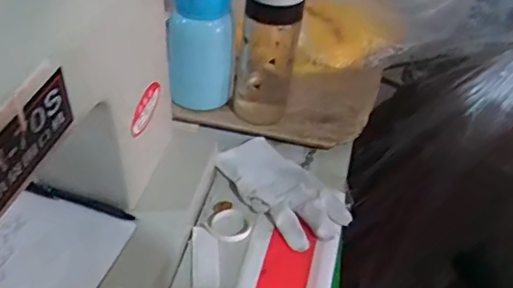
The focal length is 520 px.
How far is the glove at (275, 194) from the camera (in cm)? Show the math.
Edges: (235, 146), (332, 239)
Real size ~ 15.4 cm
Size in the image = sqrt((332 - 235)**2 + (239 - 146)**2) = 134 px
Depth = focal length * real size / size in the image = 520 * 15.4 / 134 = 59.8 cm
